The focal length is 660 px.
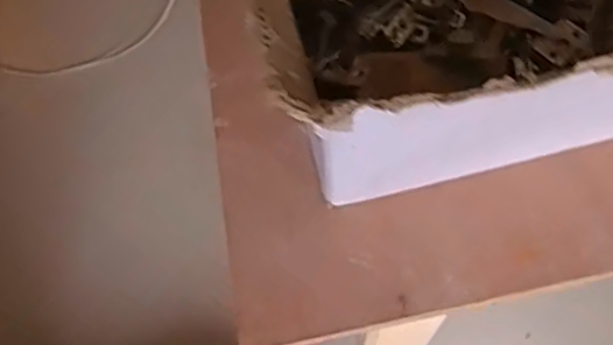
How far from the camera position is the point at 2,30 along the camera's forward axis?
2.322 meters

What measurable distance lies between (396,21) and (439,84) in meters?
0.077

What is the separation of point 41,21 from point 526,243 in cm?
219.5

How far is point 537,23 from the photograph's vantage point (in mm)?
541

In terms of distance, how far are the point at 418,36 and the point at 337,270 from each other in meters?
0.208

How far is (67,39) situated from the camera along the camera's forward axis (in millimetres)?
2343

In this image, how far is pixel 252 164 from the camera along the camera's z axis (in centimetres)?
55.2

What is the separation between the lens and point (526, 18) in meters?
0.544

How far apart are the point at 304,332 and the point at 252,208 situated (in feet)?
0.347

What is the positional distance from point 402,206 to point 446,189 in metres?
0.039

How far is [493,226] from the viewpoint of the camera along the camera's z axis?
0.514 meters

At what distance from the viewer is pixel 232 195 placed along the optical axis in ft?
1.801

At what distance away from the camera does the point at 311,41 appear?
555 millimetres

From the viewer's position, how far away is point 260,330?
1.674 ft

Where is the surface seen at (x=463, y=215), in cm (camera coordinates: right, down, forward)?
(12.5, 3.3, 51.9)

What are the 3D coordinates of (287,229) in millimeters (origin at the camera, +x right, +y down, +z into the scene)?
(-13, 43, 533)

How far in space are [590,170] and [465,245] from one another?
126mm

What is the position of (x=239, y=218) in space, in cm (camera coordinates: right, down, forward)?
(-5.1, 3.5, 54.1)
